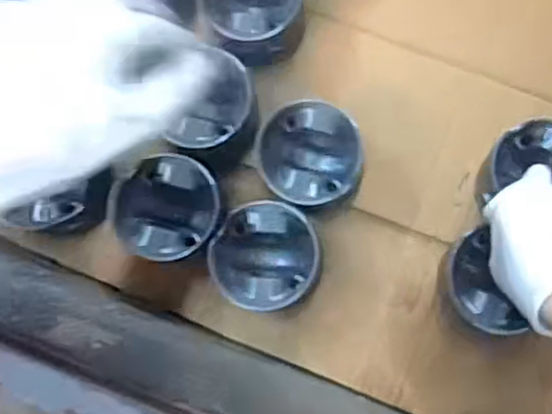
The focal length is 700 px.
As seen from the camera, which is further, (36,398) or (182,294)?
(182,294)

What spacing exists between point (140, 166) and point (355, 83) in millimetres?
214

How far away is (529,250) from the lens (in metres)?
0.469

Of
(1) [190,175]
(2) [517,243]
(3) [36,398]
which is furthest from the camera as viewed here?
(1) [190,175]

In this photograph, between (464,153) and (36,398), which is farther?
(464,153)

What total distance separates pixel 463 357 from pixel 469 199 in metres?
0.144

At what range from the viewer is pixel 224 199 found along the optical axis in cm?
65.5

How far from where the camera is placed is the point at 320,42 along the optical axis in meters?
0.664

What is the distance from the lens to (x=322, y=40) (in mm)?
665

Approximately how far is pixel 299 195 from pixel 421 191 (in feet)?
0.436

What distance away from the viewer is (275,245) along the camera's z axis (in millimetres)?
621

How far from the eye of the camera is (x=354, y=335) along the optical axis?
628 mm

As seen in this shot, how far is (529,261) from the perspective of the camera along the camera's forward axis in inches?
18.29

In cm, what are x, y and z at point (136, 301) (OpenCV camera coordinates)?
(-12.2, 8.3, 65.1)

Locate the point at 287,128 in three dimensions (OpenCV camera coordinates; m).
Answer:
(0.012, -0.070, 0.612)

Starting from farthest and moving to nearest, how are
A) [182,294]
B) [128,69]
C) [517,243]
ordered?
1. [182,294]
2. [517,243]
3. [128,69]

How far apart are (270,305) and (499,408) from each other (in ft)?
0.759

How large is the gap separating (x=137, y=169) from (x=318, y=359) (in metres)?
0.231

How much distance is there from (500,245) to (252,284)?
207 millimetres

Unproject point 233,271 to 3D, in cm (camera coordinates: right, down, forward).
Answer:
(-3.5, 5.5, 62.3)

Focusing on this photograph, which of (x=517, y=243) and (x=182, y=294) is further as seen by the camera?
(x=182, y=294)

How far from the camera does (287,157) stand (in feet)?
2.034

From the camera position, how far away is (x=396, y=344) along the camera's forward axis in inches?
24.46
